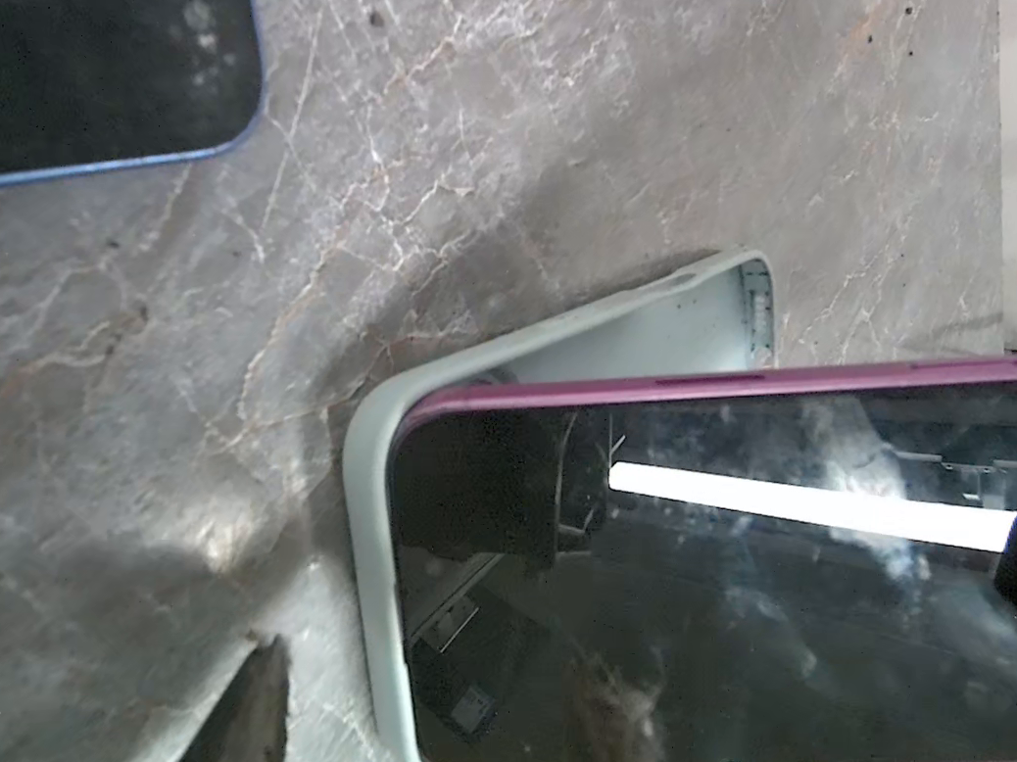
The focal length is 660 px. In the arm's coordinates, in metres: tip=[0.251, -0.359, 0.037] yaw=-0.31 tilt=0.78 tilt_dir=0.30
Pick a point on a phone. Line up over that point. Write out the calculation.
Phone: at (741, 534)
Where the gripper would land: (318, 606)
Gap right in the picture ≈ 0.051 m
Gap up in the picture ≈ 0.015 m
Picture right, in the arm's axes = (cos(yaw), sin(yaw)) = (cos(-0.31), sin(-0.31)) = (0.952, -0.305)
Picture up, in the arm's axes = (-sin(yaw), cos(yaw)) = (0.305, 0.952)
Move = gap right × picture right + gap up × picture up = 0.051 × (0.952, -0.305) + 0.015 × (0.305, 0.952) = (0.053, -0.001) m
Goal = tip + move = (0.251, -0.359) + (0.053, -0.001) = (0.304, -0.360) m
Length of the move = √(0.053² + (-0.001)²) = 0.053 m
Lined up already (within 0.02 m)? 0.053 ≥ 0.02, so no
